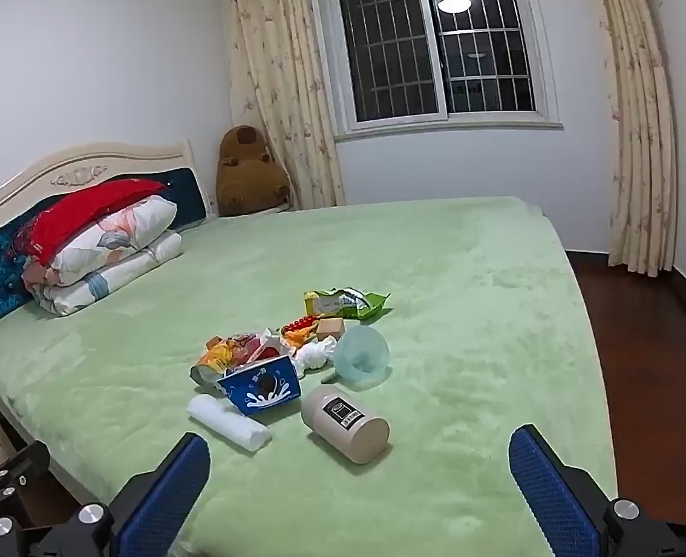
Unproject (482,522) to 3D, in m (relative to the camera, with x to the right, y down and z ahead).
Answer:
(0.104, 0.179, 0.219)

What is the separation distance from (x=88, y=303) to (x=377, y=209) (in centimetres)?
127.5

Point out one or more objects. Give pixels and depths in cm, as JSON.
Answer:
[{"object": "blue carton", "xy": [262, 387], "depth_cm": 37.7}, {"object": "beige can", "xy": [347, 423], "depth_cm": 29.1}, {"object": "pale blue cup", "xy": [363, 357], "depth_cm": 42.5}]

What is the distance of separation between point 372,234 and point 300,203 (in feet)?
5.266

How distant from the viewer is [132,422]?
0.408 metres

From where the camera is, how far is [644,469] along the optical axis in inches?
25.41

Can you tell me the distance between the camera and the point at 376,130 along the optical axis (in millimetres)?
2428

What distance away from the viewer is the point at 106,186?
4.328 feet

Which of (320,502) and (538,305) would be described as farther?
(538,305)

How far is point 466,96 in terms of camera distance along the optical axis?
7.562 feet

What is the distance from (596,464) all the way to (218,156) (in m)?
2.825

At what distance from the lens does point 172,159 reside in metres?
2.185

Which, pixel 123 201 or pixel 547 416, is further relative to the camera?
pixel 123 201

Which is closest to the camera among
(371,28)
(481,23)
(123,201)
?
(123,201)

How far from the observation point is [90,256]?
114.2 centimetres

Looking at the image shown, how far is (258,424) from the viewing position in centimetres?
34.8

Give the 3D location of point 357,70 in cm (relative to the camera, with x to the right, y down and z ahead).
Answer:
(9.3, -160.9, 253.5)

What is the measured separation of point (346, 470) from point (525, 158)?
2310 mm
